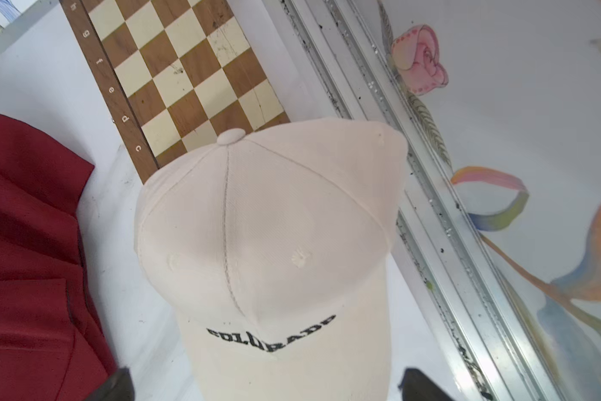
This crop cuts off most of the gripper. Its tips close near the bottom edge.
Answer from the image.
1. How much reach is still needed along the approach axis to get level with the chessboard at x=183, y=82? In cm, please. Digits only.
17.5
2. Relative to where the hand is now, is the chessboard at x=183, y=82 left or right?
left
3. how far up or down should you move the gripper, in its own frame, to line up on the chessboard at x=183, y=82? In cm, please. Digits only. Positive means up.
8.0
